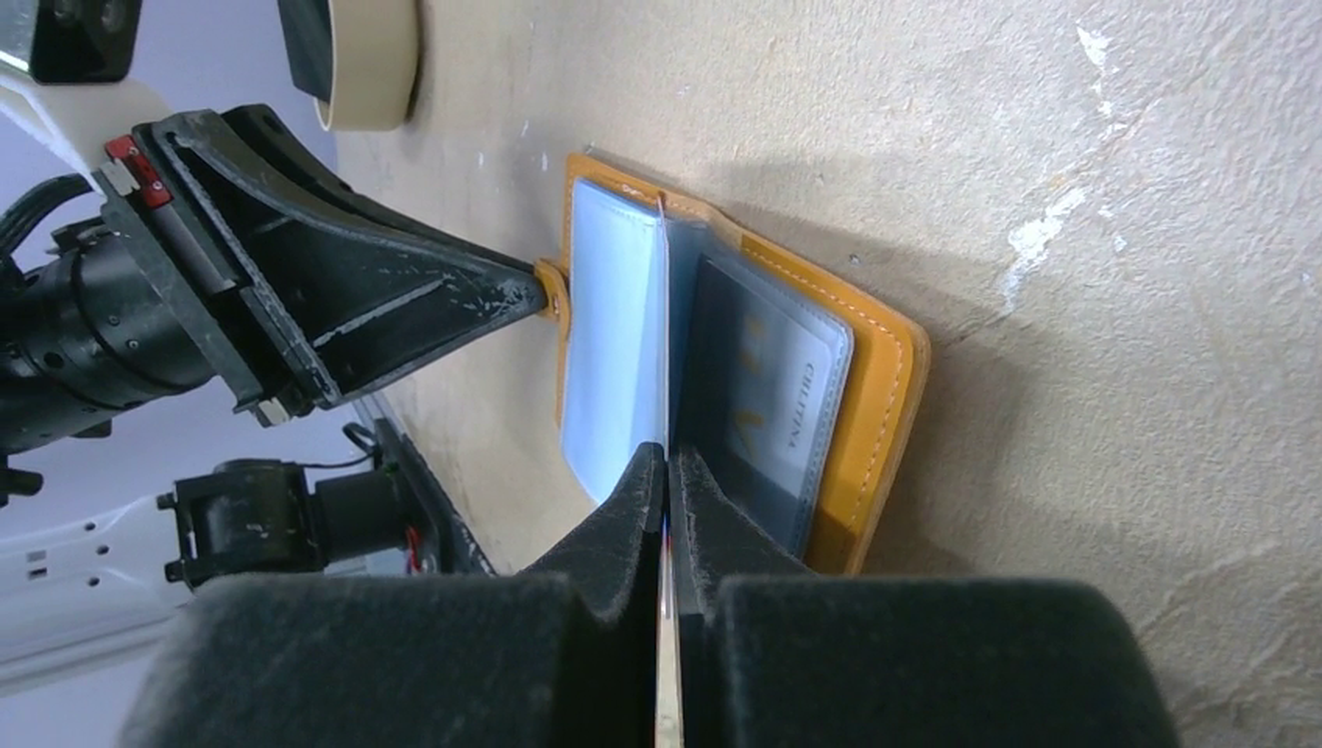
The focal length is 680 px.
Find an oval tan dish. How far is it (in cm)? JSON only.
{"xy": [373, 105], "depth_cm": 36.5}
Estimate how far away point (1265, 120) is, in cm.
7.9
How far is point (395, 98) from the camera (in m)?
0.369
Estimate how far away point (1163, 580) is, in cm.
9.6
